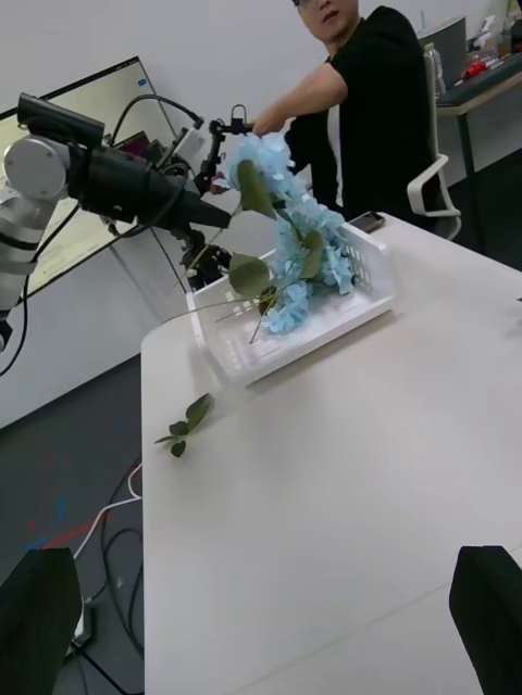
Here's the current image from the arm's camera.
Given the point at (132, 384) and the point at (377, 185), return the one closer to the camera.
The point at (377, 185).

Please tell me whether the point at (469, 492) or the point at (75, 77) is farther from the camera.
The point at (75, 77).

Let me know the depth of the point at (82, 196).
0.53 m.

